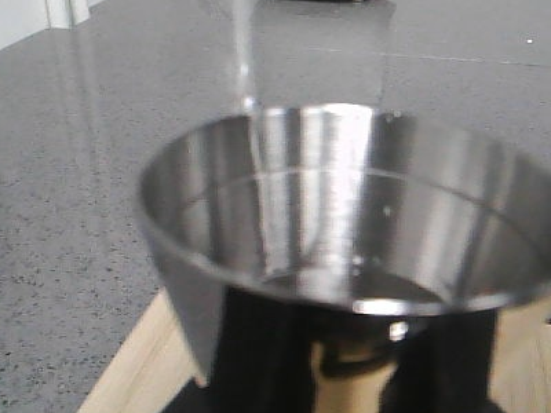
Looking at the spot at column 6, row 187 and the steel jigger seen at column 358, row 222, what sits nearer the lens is the steel jigger seen at column 358, row 222.
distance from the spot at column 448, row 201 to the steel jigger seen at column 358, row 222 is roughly 0.013 m
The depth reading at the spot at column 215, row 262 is 0.081 m.
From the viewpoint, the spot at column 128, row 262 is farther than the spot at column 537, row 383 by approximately 0.111 m.
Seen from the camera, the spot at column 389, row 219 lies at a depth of 0.092 m.
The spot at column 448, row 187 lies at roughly 0.087 m from the camera.
